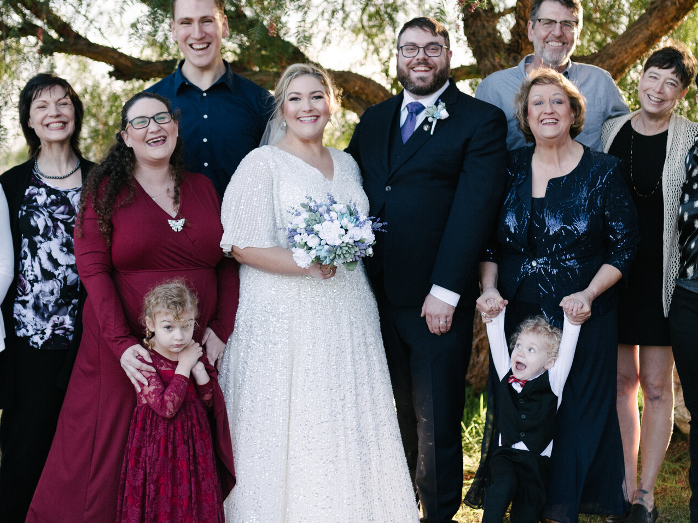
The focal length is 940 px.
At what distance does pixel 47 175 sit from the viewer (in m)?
3.70

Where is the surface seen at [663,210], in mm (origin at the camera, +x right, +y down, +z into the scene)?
(1321, -213, 3904)

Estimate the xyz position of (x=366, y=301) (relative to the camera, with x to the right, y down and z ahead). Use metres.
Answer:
(0.07, 0.15, 3.63)

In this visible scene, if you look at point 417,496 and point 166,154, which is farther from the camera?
point 417,496

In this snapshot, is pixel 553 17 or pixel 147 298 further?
pixel 553 17

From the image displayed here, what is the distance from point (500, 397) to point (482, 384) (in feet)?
11.0

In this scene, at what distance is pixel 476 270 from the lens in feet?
12.6

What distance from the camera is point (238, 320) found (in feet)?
11.6

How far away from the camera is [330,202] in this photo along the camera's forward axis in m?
3.46

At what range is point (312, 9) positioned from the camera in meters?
5.25

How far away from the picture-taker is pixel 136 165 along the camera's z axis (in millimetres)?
3464

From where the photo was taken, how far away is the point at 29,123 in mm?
3718

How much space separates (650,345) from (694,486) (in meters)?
0.62

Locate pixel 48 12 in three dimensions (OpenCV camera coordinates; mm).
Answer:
(-1698, -1410, 5357)

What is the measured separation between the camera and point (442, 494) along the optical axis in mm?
3767

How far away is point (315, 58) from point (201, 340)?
2.74 m

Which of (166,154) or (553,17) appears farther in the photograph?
(553,17)

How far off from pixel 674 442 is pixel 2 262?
4000 mm

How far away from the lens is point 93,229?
133 inches

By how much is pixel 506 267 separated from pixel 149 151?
4.77 ft

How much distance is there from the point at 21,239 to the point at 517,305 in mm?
1951
